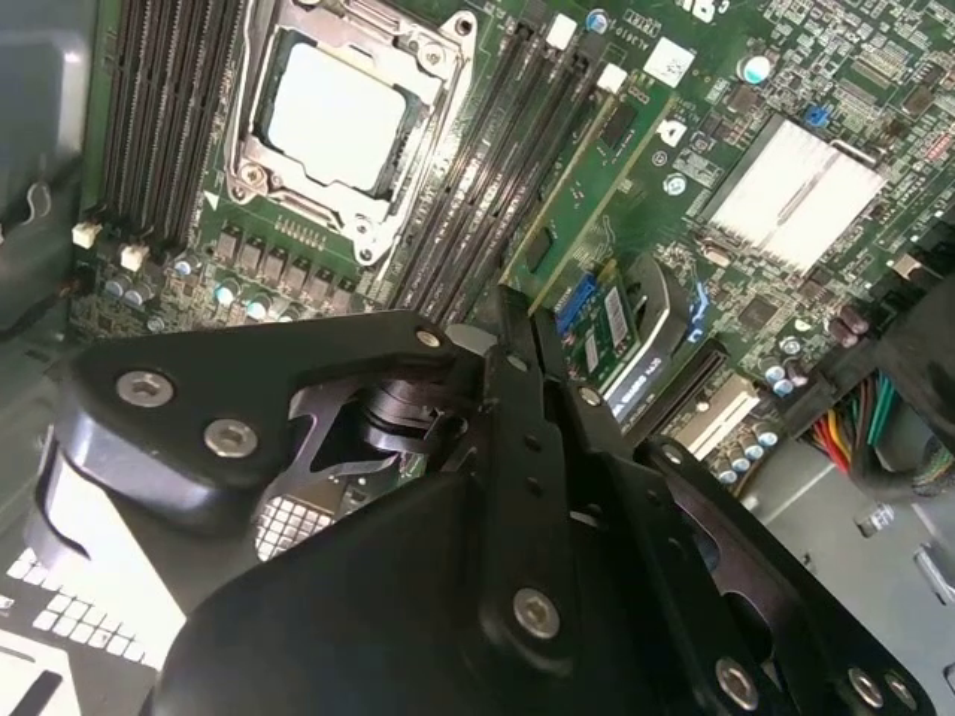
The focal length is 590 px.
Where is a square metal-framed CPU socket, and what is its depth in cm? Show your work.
Position in the image: (352, 90)
Edges: (232, 112), (440, 141)
Size in pixels = √((440 - 232)² + (141 - 112)²) = 210 px
Actual size ≈ 7.8 cm
Distance from the camera = focal length · actual size / size in pixels = 590 · 7.8 / 210 = 21.9 cm
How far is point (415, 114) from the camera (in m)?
0.210
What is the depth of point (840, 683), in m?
0.080
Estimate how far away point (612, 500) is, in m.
0.096
